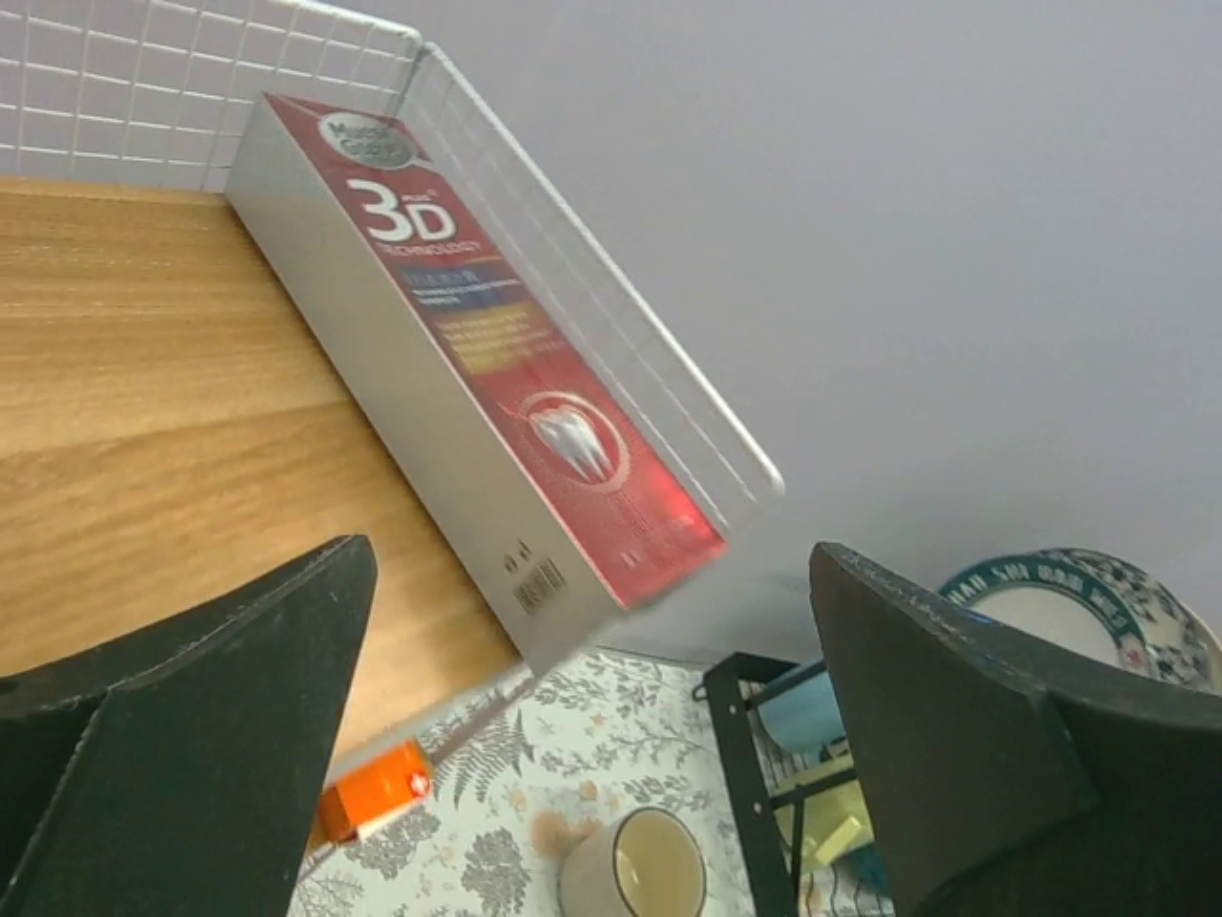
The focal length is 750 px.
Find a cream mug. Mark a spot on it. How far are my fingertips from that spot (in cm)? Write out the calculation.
Where the fingertips would meet: pixel (589, 556), depth ≈ 14.9 cm
Cream mug: pixel (638, 868), depth ≈ 58.3 cm
Forward = object depth - fingertip depth = 58.3 - 14.9 = 43.4 cm
Right of the fingertips ≈ 3.5 cm
Down from the fingertips ≈ 29.8 cm
Total distance = √(forward² + right² + down²) = √(43.4² + 3.5² + 29.8²) = 52.8 cm
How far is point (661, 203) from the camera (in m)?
0.431
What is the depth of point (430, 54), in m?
0.256
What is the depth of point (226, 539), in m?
0.179
